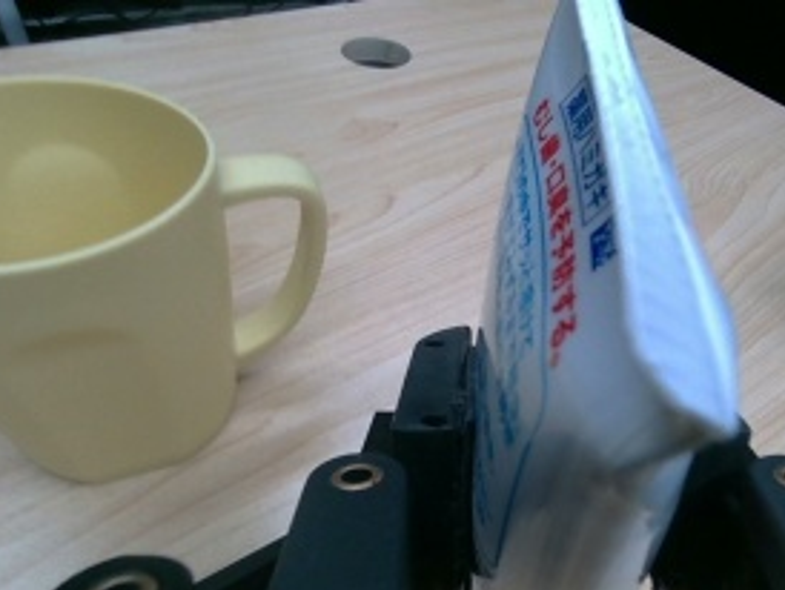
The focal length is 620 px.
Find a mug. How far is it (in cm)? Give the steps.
Location: (58, 187)
Edges: (100, 81), (100, 479)
Span in the image = 479 - 81 = 398 px
Actual span ~ 12.3 cm
Distance = focal length * actual span / span in the image = 620 * 12.3 / 398 = 19.2 cm
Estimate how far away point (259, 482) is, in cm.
21.4
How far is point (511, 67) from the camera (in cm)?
46.3
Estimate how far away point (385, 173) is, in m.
0.348
